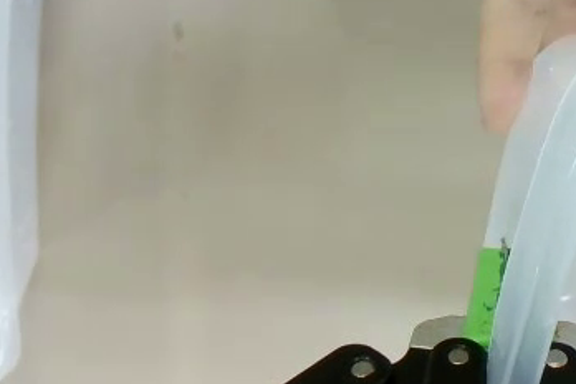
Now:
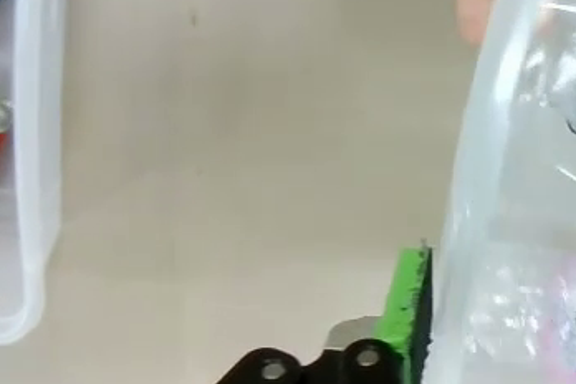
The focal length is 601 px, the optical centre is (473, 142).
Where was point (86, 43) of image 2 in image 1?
[63, 58]
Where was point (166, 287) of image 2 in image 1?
[150, 316]
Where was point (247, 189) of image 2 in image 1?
[235, 216]
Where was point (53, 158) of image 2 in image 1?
[29, 180]
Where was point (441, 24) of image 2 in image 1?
[446, 42]
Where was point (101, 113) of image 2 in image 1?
[79, 133]
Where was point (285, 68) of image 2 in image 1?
[276, 88]
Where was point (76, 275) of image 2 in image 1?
[56, 302]
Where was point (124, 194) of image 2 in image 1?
[105, 219]
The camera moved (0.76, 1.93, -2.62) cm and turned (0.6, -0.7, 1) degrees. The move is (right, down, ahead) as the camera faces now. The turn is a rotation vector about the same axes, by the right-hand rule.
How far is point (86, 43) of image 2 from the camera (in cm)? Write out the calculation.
Match in image 1: (63, 58)
Lens distortion: too large to triangulate
Estimated depth ≈ 30.1 cm
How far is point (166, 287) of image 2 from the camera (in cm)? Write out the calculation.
Match in image 1: (150, 316)
Lens distortion: too large to triangulate
Estimated depth ≈ 35.4 cm
